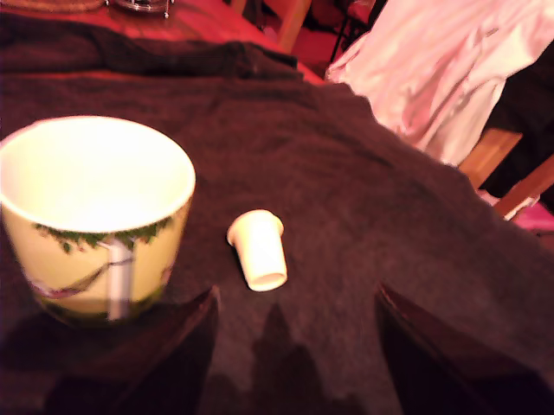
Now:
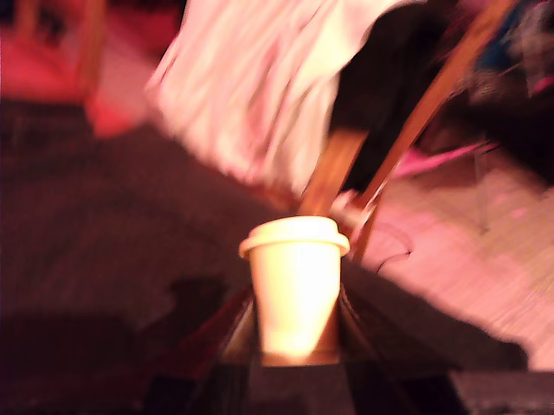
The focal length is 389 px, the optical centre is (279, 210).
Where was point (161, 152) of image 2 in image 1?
[350, 104]
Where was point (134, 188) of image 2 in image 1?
[330, 120]
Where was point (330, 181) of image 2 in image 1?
[476, 172]
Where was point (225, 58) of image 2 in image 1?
[406, 53]
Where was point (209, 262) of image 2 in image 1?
[382, 178]
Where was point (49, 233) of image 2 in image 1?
[276, 129]
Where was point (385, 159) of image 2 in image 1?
[535, 167]
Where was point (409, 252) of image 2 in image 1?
hidden
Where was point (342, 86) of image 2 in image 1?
[515, 86]
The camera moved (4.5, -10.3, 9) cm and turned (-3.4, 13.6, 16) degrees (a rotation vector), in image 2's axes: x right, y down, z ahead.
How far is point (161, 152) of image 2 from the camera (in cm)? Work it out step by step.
Match in image 1: (350, 104)
Lens distortion: small
With the camera's turn undone = (350, 104) rotated by (3.4, -13.6, -16) degrees = (223, 77)
Shift in y = 77 − 152 = -75 px
Pixels from centre = 77 − 210 = -133 px
Depth = (focal length × move down − pixels from centre × move ahead) / shift = (389 × (-10.3) − (-133) × 9) / (-75) = (-4006.7 − (-1197)) / (-75) = -2809.7 / (-75) = 37.5 cm
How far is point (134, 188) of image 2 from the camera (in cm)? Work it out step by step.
Match in image 1: (330, 120)
Lens distortion: small
With the camera's turn undone = (330, 120) rotated by (3.4, -13.6, -16) degrees = (208, 97)
Shift in y = 97 − 188 = -91 px
Pixels from centre = 97 − 210 = -113 px
Depth = (focal length × move down − pixels from centre × move ahead) / shift = (389 × (-10.3) − (-113) × 9) / (-91) = (-4006.7 − (-1017)) / (-91) = -2989.7 / (-91) = 32.9 cm
